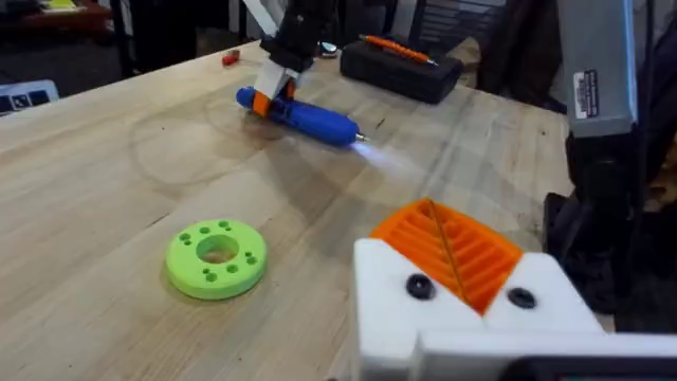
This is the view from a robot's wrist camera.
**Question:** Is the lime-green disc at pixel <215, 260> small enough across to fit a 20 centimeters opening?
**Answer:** Yes.

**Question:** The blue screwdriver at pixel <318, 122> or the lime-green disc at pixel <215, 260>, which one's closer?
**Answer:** Going with the lime-green disc.

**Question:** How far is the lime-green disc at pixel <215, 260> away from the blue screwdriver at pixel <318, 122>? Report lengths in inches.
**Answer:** roughly 11.5 inches

